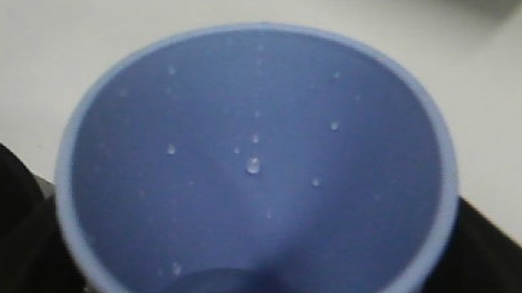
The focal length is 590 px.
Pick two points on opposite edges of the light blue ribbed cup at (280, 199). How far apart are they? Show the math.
Physical size ≈ 6.9 cm
Edge pixels: (58, 199), (457, 199)
Apparent size = 457 - 58 = 399 px
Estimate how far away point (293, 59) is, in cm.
13.1
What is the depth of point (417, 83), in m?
0.121
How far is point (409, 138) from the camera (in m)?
0.119
